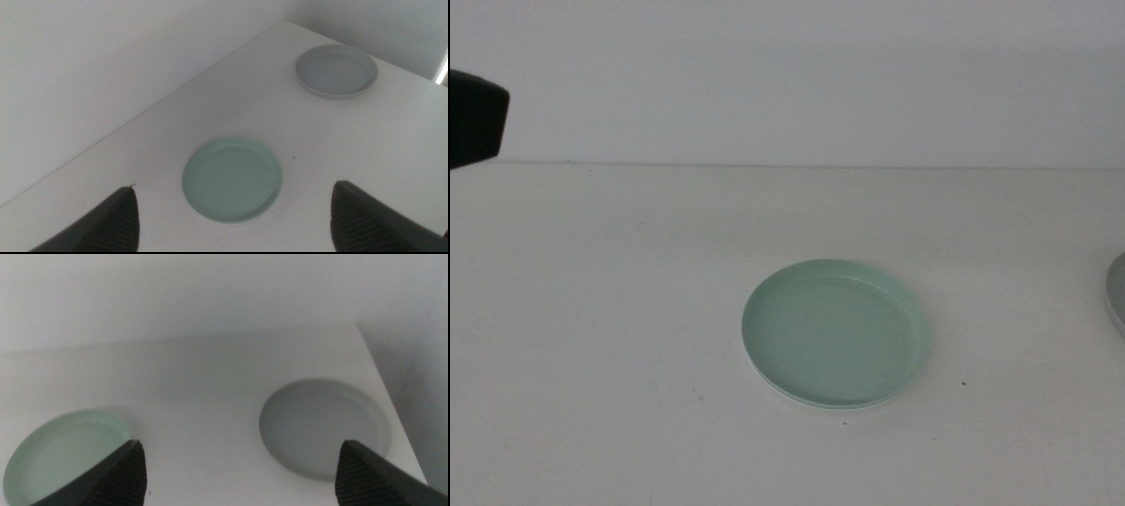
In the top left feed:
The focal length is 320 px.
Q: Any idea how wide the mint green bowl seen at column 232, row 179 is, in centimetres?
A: Approximately 18.0 cm.
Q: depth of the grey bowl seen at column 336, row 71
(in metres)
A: Approximately 0.743 m.
